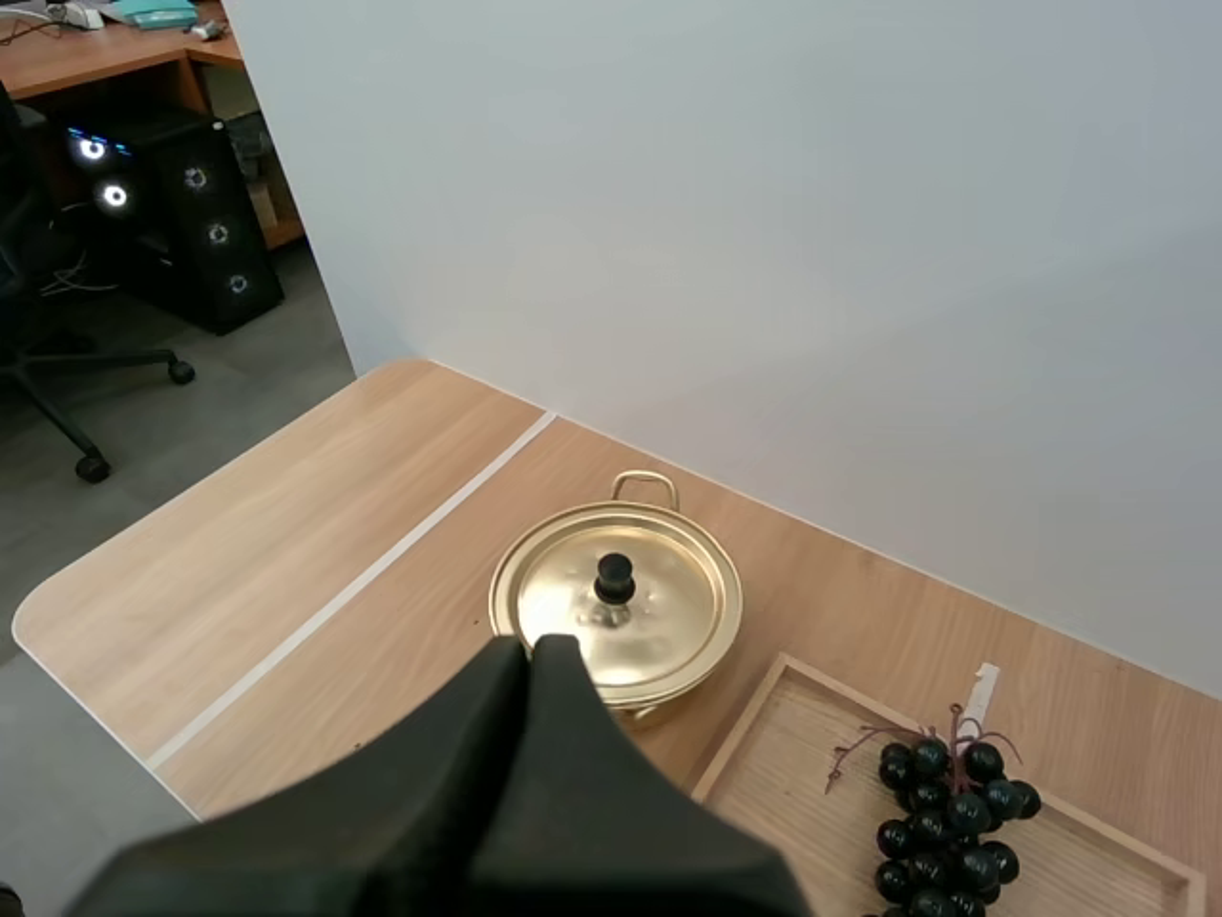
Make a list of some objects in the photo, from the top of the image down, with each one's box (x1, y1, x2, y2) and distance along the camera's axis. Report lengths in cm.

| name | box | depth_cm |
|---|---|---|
| wooden desk | [0, 0, 304, 248] | 179.0 |
| black office chair | [0, 84, 195, 483] | 168.8 |
| black computer tower | [59, 101, 283, 334] | 195.3 |
| wooden desk | [13, 363, 1222, 886] | 57.1 |
| gold pot with lid | [489, 470, 743, 718] | 49.4 |
| wooden tray | [693, 655, 1205, 917] | 47.0 |
| black grape bunch | [827, 705, 1043, 917] | 39.3 |

